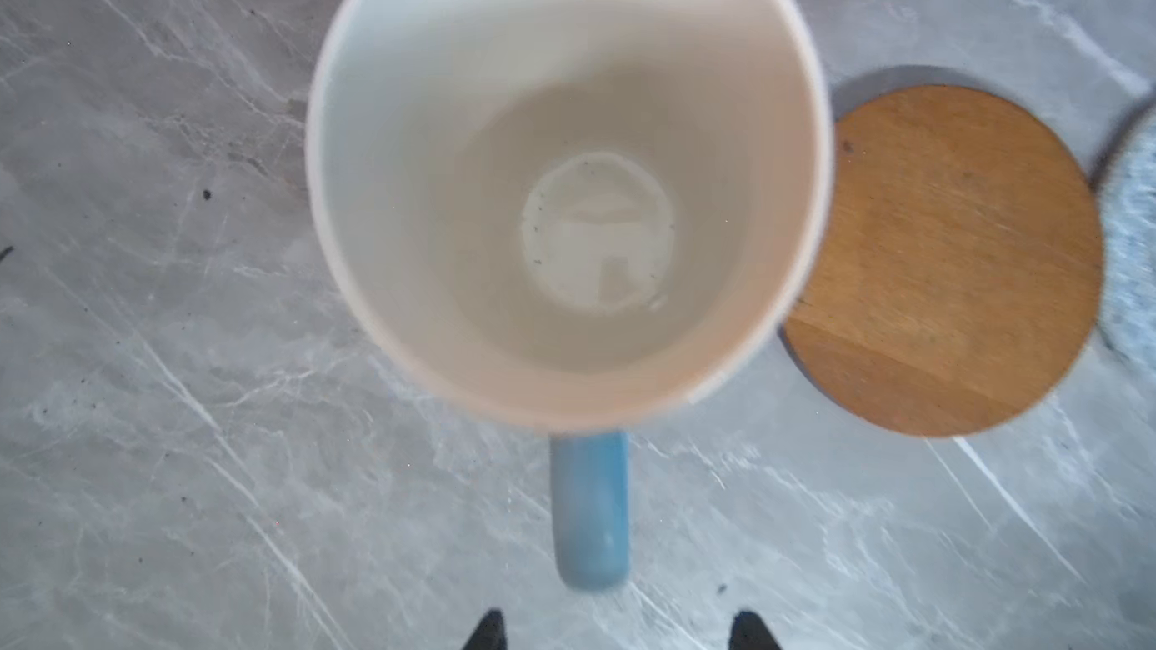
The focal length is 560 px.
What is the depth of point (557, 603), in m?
0.201
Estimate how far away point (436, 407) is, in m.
0.201
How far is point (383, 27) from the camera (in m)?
0.093
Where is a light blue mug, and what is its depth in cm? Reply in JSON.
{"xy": [588, 196], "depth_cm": 19.2}
